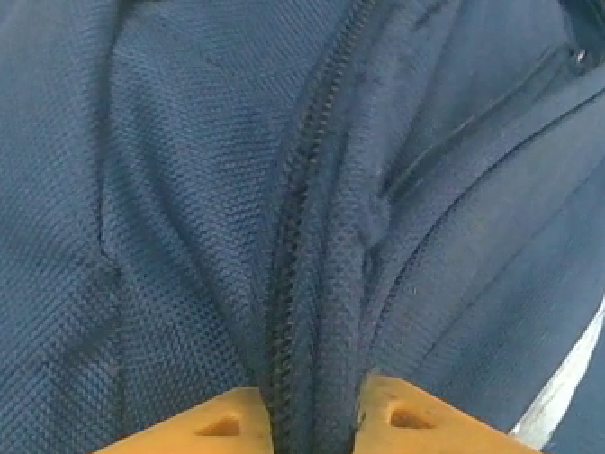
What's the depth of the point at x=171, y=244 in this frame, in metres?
Estimated at 0.097 metres.

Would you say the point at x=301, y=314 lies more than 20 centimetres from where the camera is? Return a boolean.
false

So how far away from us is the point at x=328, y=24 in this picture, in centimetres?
11.2 centimetres or so.

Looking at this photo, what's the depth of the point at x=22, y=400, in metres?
About 0.089 metres.

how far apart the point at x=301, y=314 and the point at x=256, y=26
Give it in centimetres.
Just about 5.2 centimetres.

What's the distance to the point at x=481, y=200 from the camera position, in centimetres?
12.5 centimetres from the camera.

